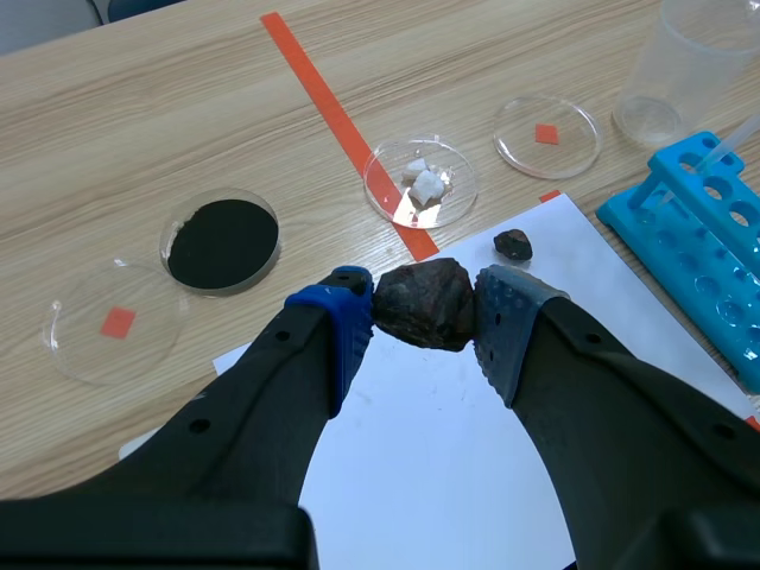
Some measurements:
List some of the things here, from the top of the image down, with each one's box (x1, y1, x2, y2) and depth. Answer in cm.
clear plastic beaker: [613, 0, 760, 146]; 32.1 cm
clear petri dish: [494, 95, 602, 179]; 40.1 cm
plastic pipette: [654, 114, 760, 210]; 29.0 cm
blue test tube rack: [597, 132, 760, 393]; 34.2 cm
clear petri dish: [363, 135, 479, 229]; 37.4 cm
white chunk: [401, 158, 428, 183]; 36.9 cm
white chunk: [408, 170, 445, 207]; 35.9 cm
petri dish with black powder: [159, 189, 279, 297]; 34.7 cm
white paper sheet: [300, 196, 754, 570]; 28.3 cm
clear petri dish: [43, 259, 188, 385]; 32.4 cm

